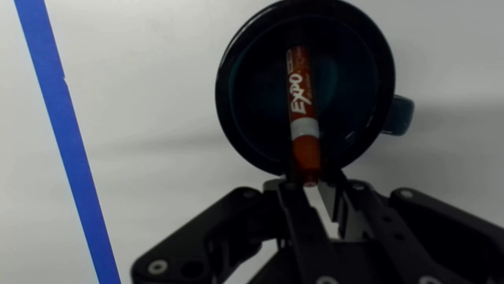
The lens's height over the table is 25.5 centimetres.
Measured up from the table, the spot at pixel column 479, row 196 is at 0.0 centimetres.
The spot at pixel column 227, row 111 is 8.6 centimetres above the table.
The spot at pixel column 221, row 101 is 8.6 centimetres above the table.
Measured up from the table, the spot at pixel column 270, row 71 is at 2.1 centimetres.
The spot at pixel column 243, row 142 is 8.5 centimetres above the table.
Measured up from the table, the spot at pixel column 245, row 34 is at 8.9 centimetres.
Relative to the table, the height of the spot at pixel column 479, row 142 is 0.0 centimetres.
